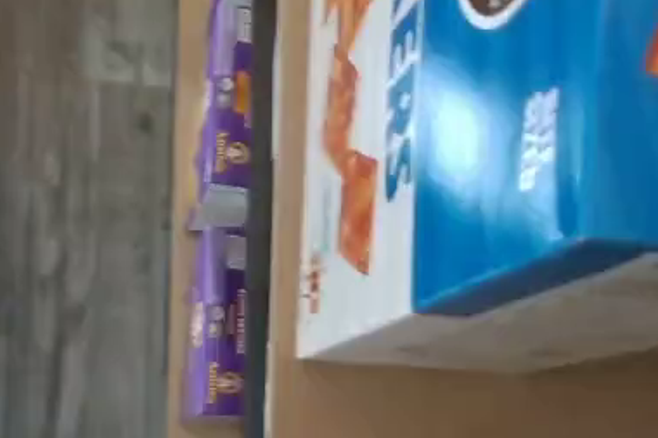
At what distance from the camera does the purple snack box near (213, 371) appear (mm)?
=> 753 mm
